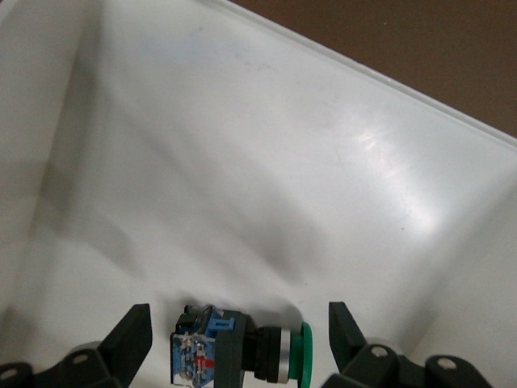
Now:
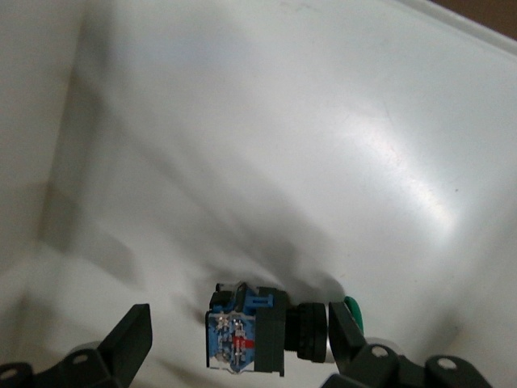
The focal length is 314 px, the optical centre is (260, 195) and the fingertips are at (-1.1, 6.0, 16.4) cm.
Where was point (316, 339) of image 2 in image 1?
[269, 361]
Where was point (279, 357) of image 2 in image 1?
[236, 377]
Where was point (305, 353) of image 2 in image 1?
[260, 374]
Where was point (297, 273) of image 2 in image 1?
[261, 298]
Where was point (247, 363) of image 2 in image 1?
[207, 381]
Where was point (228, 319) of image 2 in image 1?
[190, 340]
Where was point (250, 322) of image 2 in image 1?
[211, 344]
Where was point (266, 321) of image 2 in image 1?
[225, 343]
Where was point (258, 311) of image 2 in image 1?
[218, 333]
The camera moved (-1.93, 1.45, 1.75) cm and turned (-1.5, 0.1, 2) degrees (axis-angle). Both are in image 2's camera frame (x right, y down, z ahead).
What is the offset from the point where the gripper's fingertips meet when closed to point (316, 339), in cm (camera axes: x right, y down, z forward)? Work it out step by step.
In image 1: (269, 361)
Lens distortion: small
With the camera's turn undone = (269, 361) rotated by (1.5, -0.1, -2) degrees = (274, 350)
Parallax in x = 274 - 316 = -42 px
Pixels from centre = 274 - 260 = 14 px
Depth = (focal length * move right - pixels from centre * move ahead) / parallax = (314 * (-1.93) - 14 * 1.75) / (-42) = (-606.02 - 24.5) / (-42) = -630.52 / (-42) = 15.0 cm
Right of the camera = (x - centre x) * depth / focal length = (316 - 260) * 15.0 / 314 = 2.7 cm
Down from the camera = (y - centre y) * depth / focal length = (339 - 195) * 15.0 / 314 = 6.9 cm
From the fingertips = (right, down, depth) - fingertips = (2.7, 6.9, 15.0) - (-1.1, 6.0, 16.4) = (3.8, 0.9, -1.4) cm
Is that point where the fingertips would close? maybe
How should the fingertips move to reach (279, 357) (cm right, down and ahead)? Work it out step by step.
In image 1: (236, 377)
Lens distortion: small
With the camera's turn undone = (236, 377) rotated by (1.5, -0.1, -2) degrees = (242, 367)
Parallax in x = 242 - 279 = -37 px
Pixels from centre = 242 - 260 = -18 px
Depth = (focal length * move right - pixels from centre * move ahead) / parallax = (314 * (-1.93) - (-18) * 1.75) / (-37) = (-606.02 - (-31.5)) / (-37) = -574.52 / (-37) = 15.5 cm
Right of the camera = (x - centre x) * depth / focal length = (279 - 260) * 15.5 / 314 = 0.9 cm
Down from the camera = (y - centre y) * depth / focal length = (357 - 195) * 15.5 / 314 = 8.0 cm
From the fingertips = (right, down, depth) - fingertips = (0.9, 8.0, 15.5) - (-1.1, 6.0, 16.4) = (2.0, 2.0, -0.9) cm
Is that point where the fingertips would close? no
